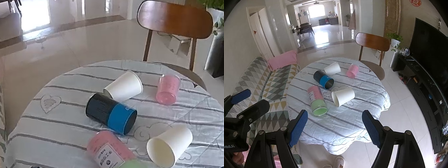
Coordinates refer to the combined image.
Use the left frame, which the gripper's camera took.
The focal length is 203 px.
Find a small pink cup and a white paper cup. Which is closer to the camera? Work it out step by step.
Small pink cup: at (168, 89), depth ≈ 52.1 cm
White paper cup: at (170, 145), depth ≈ 37.4 cm
Depths: 37.4 < 52.1
Closer: white paper cup
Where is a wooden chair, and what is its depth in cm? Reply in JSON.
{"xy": [175, 24], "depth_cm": 106.5}
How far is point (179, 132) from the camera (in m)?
0.413
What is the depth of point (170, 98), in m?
0.530
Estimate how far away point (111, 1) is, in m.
3.624
